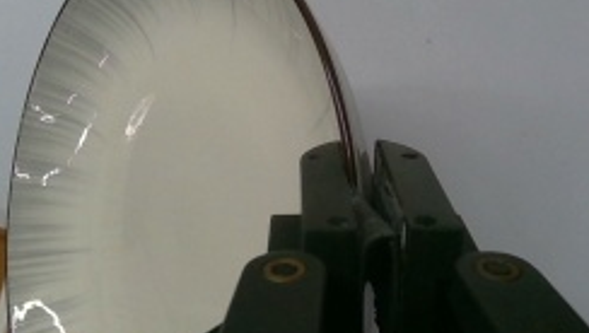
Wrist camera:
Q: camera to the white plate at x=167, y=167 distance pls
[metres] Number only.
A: 0.191
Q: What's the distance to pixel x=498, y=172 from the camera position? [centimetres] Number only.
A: 16.7
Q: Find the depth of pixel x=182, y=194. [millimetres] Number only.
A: 186
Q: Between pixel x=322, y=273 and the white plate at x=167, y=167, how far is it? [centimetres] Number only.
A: 13.1
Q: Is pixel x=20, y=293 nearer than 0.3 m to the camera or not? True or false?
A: true
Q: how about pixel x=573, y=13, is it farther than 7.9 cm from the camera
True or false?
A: true
